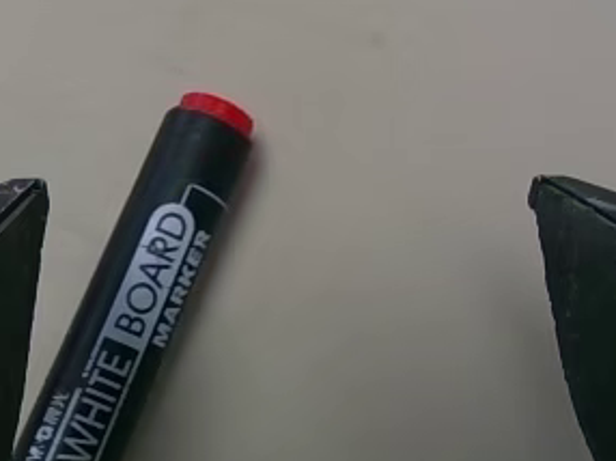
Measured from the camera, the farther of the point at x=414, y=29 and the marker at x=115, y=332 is the point at x=414, y=29.
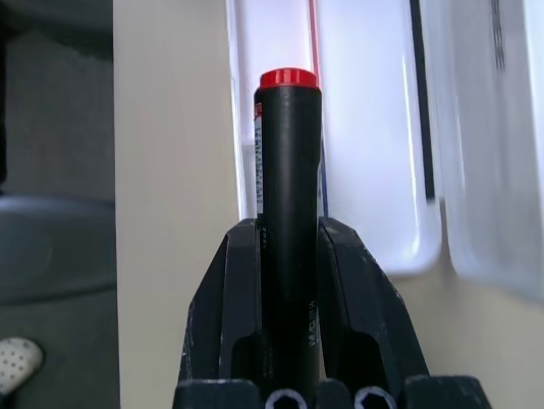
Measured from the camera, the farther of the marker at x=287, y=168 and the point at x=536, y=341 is the point at x=536, y=341.
